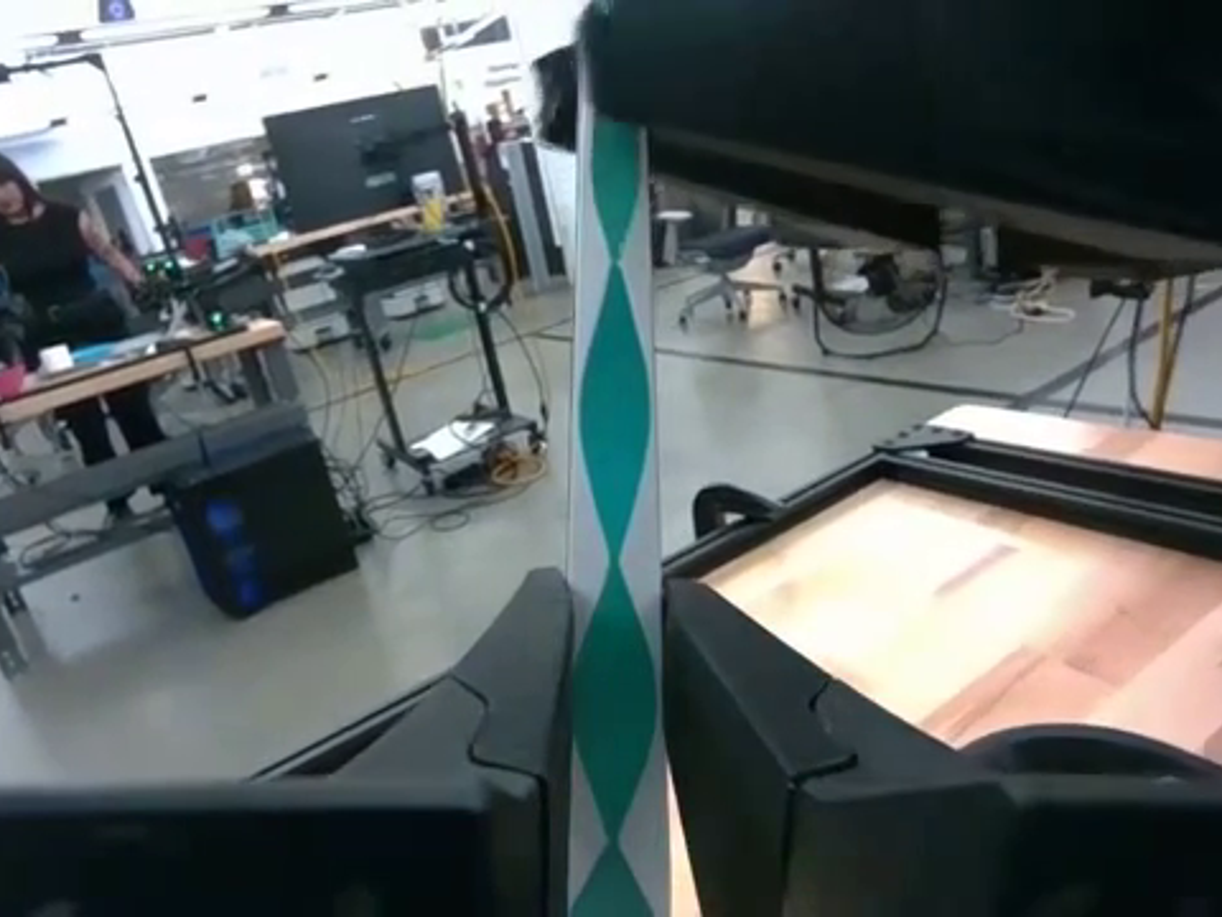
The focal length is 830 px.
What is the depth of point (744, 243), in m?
4.588
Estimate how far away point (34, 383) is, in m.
2.713
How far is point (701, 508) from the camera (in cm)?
70.8
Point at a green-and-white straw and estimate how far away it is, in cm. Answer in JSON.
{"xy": [614, 459], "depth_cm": 9.8}
